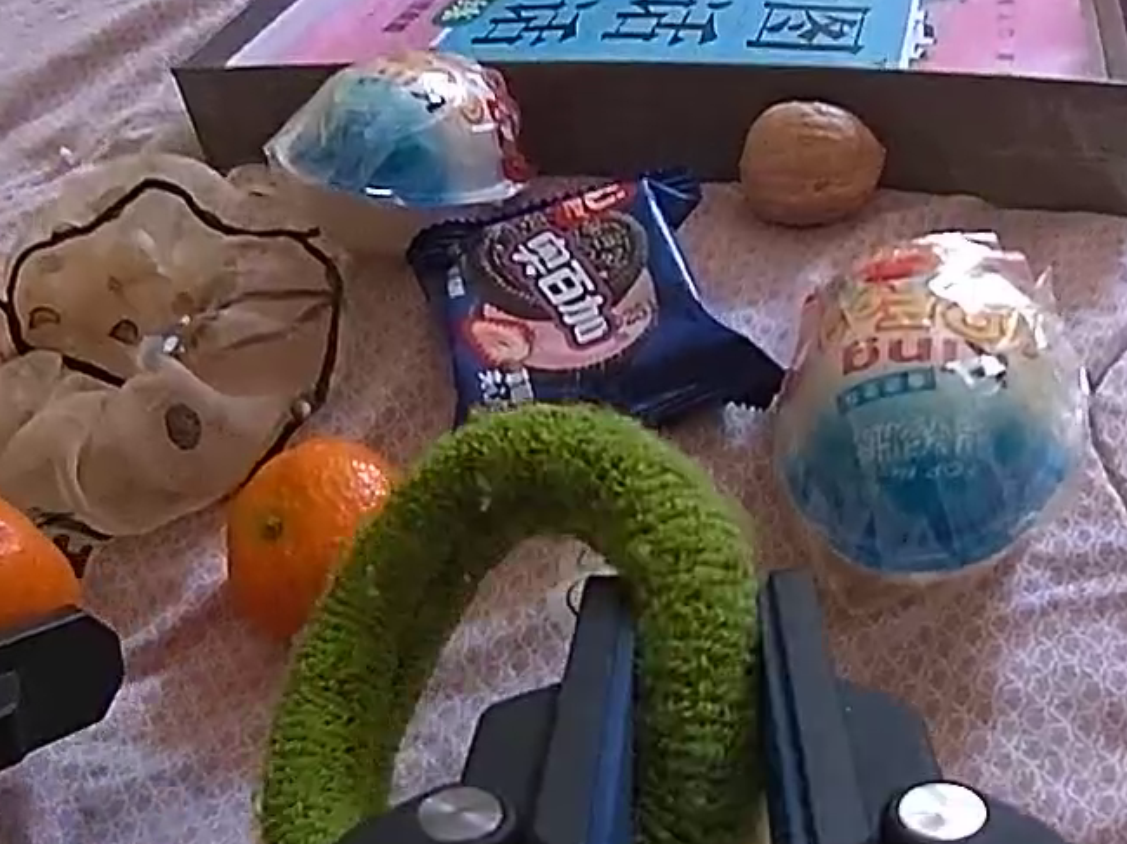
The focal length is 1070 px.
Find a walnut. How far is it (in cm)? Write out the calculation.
Location: (815, 165)
Endpoints: (741, 151), (879, 179)
Size in the image = √((879 − 741)² + (179 − 151)²) = 141 px
Real size ≈ 3.4 cm
Distance from the camera = focal length × real size ÷ size in the image = 1070 × 3.4 ÷ 141 = 25.8 cm
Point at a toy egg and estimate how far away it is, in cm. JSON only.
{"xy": [931, 417], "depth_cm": 15.9}
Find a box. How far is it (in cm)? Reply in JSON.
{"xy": [1027, 112], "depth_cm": 25.6}
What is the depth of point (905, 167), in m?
0.274
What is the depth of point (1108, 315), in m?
0.231
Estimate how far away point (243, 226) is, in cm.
22.2
